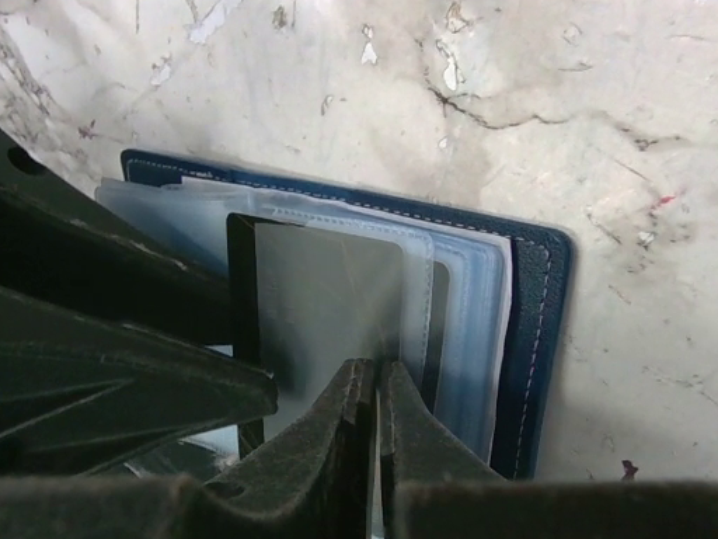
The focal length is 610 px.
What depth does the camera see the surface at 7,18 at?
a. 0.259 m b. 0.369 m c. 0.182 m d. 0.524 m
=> a
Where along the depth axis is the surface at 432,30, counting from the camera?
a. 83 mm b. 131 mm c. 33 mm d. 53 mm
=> b
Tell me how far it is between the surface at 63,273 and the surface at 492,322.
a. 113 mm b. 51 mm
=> a
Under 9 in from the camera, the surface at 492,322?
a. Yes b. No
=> a
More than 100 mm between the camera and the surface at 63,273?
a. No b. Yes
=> b
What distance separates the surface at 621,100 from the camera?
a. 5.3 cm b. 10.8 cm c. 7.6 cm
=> b
